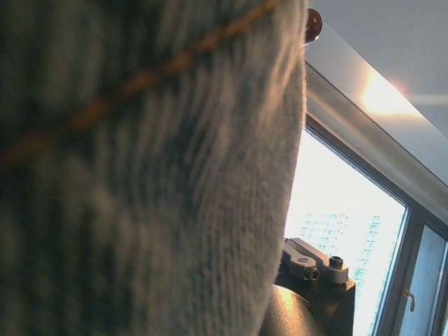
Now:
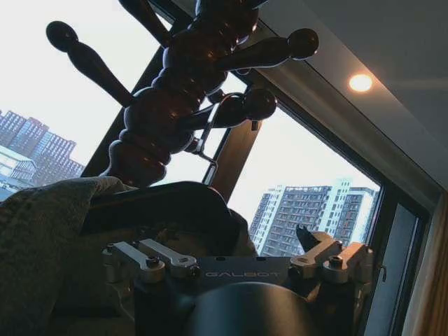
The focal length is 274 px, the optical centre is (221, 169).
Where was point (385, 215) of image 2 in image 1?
[410, 238]
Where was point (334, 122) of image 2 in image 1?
[353, 139]
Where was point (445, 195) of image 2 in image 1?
out of view
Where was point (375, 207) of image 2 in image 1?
[399, 230]
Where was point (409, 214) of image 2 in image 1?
[438, 237]
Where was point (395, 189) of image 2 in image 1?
[422, 211]
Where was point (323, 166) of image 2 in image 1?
[342, 184]
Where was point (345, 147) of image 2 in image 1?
[365, 165]
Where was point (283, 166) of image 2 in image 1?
[300, 184]
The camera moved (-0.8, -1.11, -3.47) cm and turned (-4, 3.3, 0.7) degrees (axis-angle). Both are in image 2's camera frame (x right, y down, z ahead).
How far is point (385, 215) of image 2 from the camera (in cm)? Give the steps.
In image 1: (410, 238)
Lens distortion: small
Without the rotation = (410, 238) rotated by (4, -3.3, -0.7) degrees = (386, 214)
Parallax in x = 386 − 385 = 1 px, too small to triangulate
Depth ≈ 207.3 cm
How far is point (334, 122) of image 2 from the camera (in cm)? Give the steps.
In image 1: (353, 139)
Lens distortion: small
Without the rotation = (353, 139) rotated by (4, -3.3, -0.7) degrees = (335, 119)
Parallax in y = 119 − 122 = -3 px, too small to triangulate
Depth ≈ 181.0 cm
